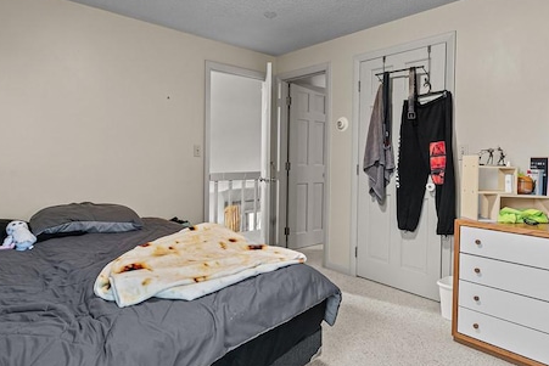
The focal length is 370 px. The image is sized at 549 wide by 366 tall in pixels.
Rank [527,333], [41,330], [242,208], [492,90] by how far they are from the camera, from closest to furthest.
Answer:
[41,330]
[527,333]
[492,90]
[242,208]

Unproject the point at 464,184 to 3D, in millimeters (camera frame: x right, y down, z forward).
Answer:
(1342, 4, 2602)

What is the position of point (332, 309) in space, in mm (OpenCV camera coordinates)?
(304, 654, 1952)

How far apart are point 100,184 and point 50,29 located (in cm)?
132

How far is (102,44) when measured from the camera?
3170 mm

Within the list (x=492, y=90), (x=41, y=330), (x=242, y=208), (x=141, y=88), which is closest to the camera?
(x=41, y=330)

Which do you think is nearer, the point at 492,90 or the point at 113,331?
the point at 113,331

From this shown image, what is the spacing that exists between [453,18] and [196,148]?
8.67 feet

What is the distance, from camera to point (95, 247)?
7.39 ft

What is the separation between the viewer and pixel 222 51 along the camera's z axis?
4.01 meters

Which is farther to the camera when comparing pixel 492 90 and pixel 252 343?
pixel 492 90

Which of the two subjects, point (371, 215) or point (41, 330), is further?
point (371, 215)

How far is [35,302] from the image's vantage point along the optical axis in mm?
1444

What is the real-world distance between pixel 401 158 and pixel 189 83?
2.23m

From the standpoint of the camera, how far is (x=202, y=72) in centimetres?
385

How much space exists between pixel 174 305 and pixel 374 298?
2257 mm

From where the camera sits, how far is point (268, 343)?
66.5 inches

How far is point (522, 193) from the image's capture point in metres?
2.53

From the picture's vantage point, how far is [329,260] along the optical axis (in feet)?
13.3

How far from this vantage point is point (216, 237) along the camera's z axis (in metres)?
2.12

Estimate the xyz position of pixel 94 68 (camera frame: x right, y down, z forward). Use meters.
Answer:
(-1.56, -1.00, 3.14)

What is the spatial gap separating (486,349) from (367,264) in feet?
4.73

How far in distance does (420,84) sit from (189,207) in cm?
252
